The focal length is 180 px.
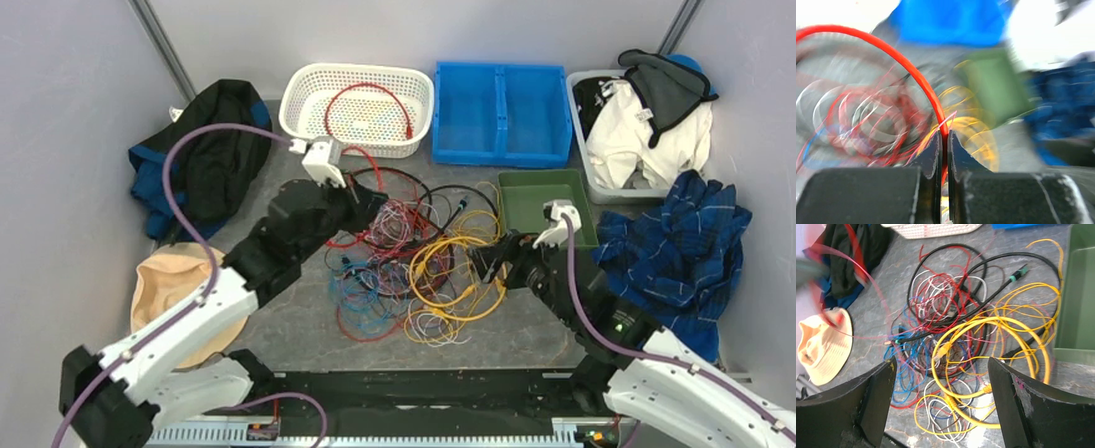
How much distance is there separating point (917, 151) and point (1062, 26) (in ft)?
1.97

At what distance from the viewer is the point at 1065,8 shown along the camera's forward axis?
1.837ft

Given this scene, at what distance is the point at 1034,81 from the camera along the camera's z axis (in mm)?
644

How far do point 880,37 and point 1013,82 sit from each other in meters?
0.39

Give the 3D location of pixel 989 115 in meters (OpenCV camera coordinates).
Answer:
(0.115, 0.010, 0.515)

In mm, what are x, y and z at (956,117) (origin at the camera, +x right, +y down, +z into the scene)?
(21, 13, 455)

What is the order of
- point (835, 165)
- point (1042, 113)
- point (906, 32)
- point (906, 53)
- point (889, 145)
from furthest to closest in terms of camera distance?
point (1042, 113) > point (906, 53) > point (906, 32) > point (889, 145) > point (835, 165)

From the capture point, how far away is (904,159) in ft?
1.13

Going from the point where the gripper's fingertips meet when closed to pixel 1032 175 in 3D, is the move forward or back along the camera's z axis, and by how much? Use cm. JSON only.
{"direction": "back", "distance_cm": 11.6}

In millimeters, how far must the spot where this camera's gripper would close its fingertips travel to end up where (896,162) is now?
221

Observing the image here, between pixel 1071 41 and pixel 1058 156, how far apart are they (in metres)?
0.51

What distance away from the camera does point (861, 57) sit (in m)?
0.38

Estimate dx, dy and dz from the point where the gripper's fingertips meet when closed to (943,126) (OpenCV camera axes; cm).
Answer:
(-0.2, -0.8, -1.2)

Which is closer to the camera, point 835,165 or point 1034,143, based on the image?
point 835,165

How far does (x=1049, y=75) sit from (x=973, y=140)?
367 millimetres

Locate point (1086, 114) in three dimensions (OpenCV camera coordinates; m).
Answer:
(0.421, 0.006, 0.553)

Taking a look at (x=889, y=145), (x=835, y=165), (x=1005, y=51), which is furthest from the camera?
(x=1005, y=51)

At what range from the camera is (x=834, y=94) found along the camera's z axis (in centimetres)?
33.4

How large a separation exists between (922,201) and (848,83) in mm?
372

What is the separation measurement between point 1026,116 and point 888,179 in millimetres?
563

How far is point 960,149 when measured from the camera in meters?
0.10

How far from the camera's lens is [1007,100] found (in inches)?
22.63

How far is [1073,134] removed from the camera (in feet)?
1.71

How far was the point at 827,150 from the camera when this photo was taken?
0.30 metres

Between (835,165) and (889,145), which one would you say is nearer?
(835,165)

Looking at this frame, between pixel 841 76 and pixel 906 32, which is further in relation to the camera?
pixel 906 32

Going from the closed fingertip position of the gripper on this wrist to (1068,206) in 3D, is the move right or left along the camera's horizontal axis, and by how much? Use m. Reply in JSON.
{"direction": "right", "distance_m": 0.021}
